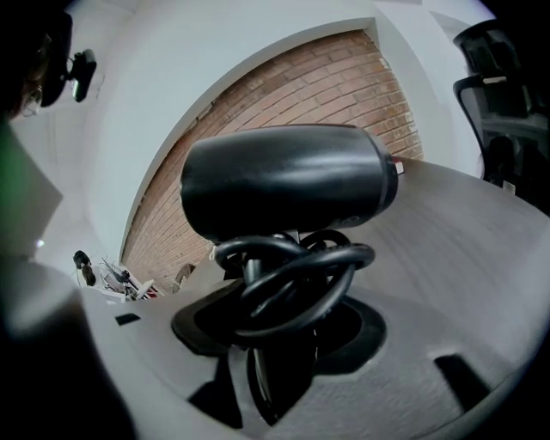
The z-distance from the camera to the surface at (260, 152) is 3.0 in.
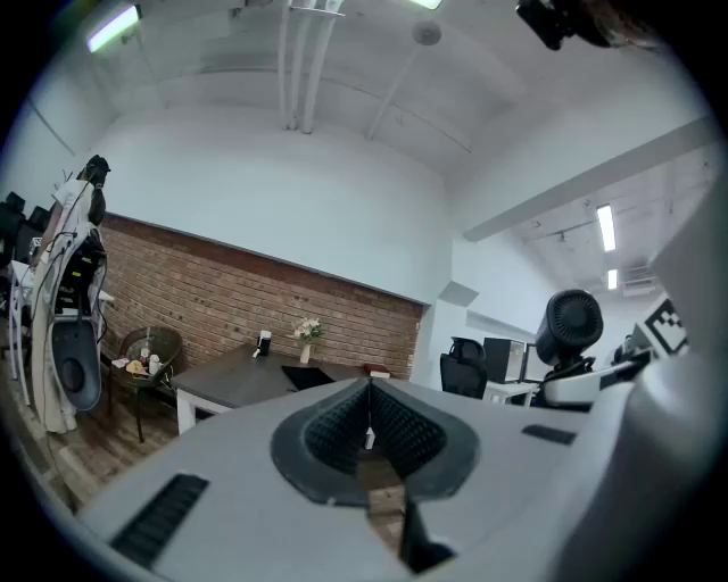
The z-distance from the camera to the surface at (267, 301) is 47.7 in.
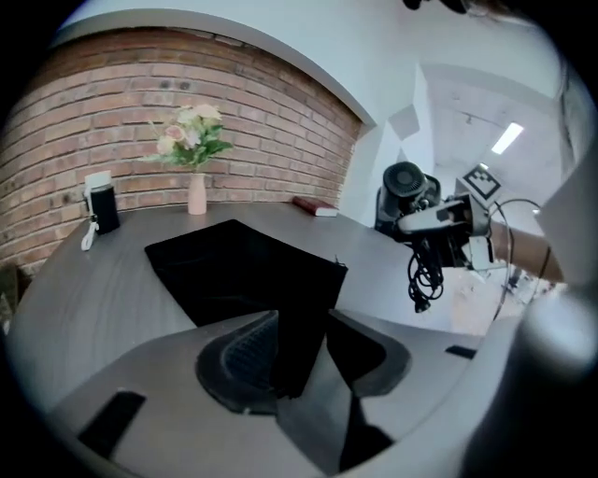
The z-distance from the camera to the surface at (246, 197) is 24.4 in.
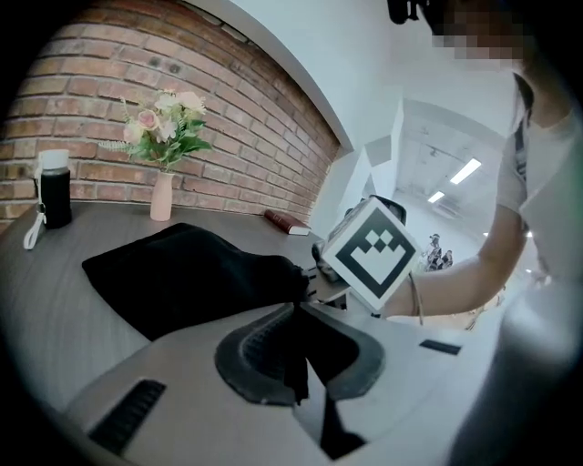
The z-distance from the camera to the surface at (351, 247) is 3.6 in.
